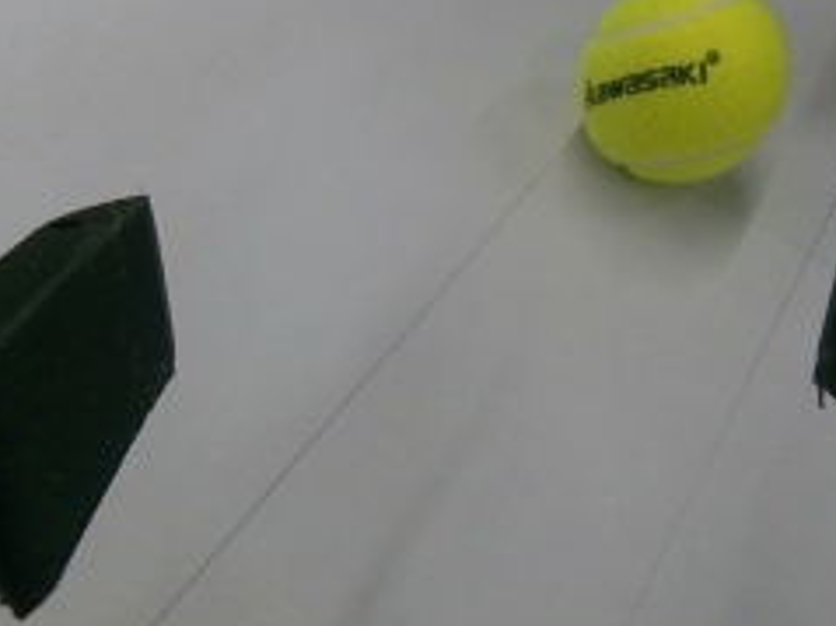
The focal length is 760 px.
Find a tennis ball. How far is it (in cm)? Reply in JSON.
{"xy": [687, 47], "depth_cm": 22.3}
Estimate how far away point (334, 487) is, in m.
0.195
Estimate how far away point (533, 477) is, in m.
0.205
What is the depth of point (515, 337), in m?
0.229
